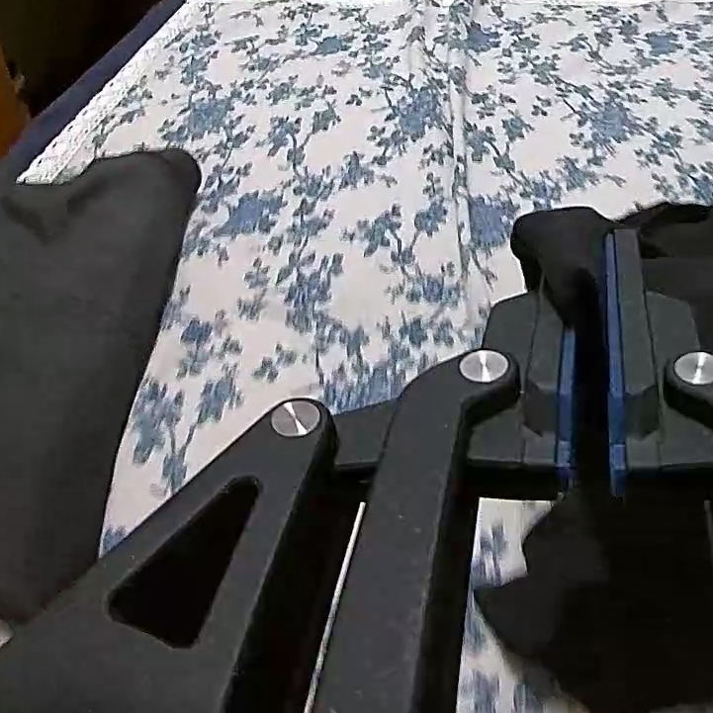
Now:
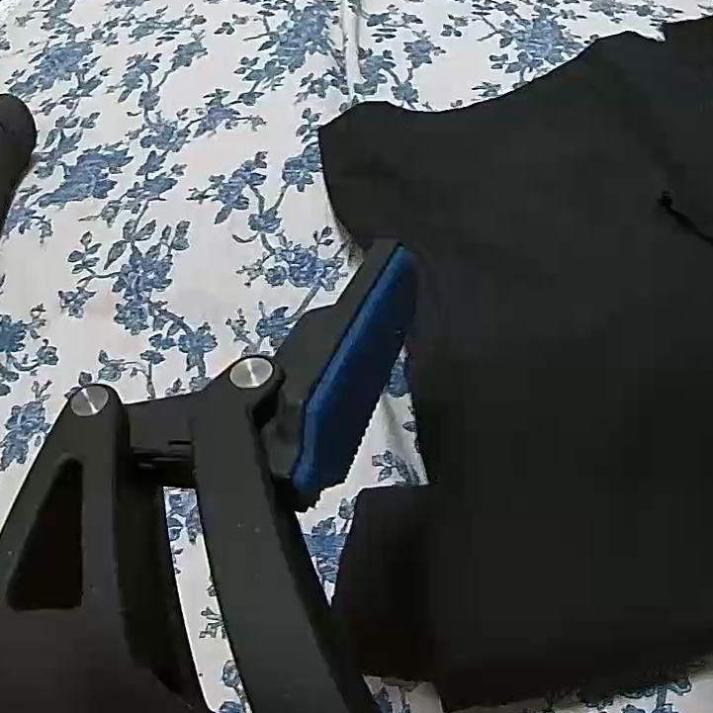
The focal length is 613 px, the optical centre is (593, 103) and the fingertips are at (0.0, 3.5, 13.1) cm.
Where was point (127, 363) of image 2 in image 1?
[298, 353]
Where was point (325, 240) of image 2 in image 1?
[449, 272]
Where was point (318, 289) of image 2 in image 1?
[445, 306]
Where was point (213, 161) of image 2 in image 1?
[356, 210]
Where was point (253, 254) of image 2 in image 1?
[395, 280]
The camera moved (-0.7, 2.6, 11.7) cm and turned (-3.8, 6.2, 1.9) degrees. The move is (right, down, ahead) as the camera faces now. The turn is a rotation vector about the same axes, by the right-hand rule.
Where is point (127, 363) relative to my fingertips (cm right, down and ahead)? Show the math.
Match in image 1: (298, 353)
Lens distortion: too large to triangulate
Estimated depth ≈ 18.3 cm
Right of the camera ≈ -19.6 cm
Down from the camera ≈ 10.9 cm
Offset = (right, down, depth) - fingertips = (-19.6, 10.9, 18.3) - (0.0, 3.5, 13.1) = (-19.6, 7.4, 5.2) cm
Is that point where the fingertips would close? no
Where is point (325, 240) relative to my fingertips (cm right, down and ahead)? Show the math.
Match in image 1: (449, 272)
Lens distortion: too large to triangulate
Estimated depth ≈ 26.3 cm
Right of the camera ≈ -12.6 cm
Down from the camera ≈ 6.4 cm
Offset = (right, down, depth) - fingertips = (-12.6, 6.4, 26.3) - (0.0, 3.5, 13.1) = (-12.6, 2.9, 13.2) cm
Is that point where the fingertips would close? no
